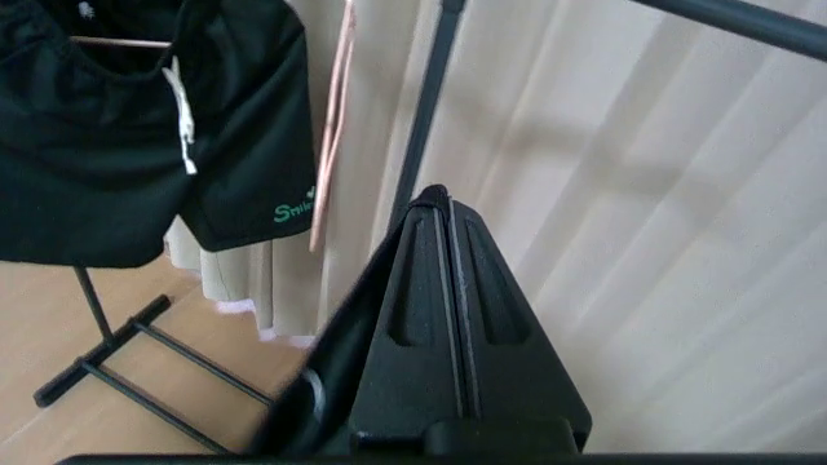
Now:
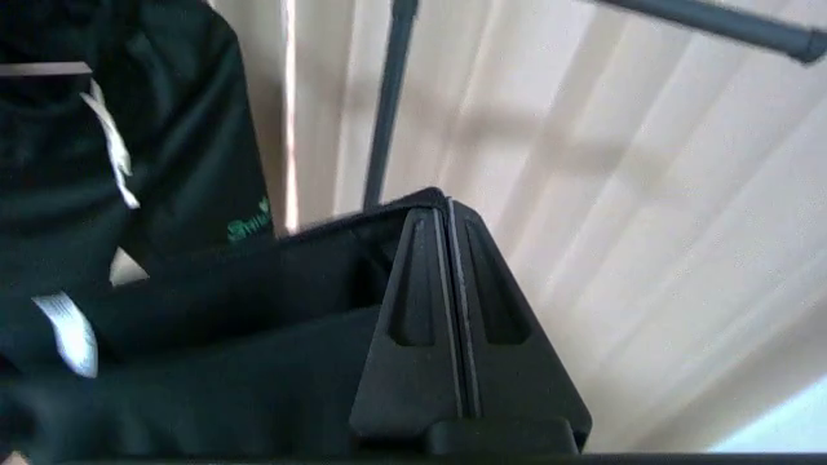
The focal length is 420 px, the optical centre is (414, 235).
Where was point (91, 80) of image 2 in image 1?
[173, 56]
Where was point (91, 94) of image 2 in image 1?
[170, 68]
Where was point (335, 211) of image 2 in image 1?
[377, 212]
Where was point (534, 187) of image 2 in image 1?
[578, 206]
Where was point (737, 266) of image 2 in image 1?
[800, 319]
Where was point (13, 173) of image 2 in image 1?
[97, 131]
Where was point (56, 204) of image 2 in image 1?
[127, 164]
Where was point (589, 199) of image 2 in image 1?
[636, 225]
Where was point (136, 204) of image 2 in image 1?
[194, 171]
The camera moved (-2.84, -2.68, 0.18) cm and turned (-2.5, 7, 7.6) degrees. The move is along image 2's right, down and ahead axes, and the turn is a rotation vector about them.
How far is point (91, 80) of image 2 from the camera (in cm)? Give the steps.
In image 1: (173, 56)
Lens distortion: too large to triangulate
Estimated depth: about 49.3 cm
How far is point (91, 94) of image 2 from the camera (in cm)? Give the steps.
In image 1: (170, 68)
Lens distortion: too large to triangulate
Estimated depth: about 49.8 cm
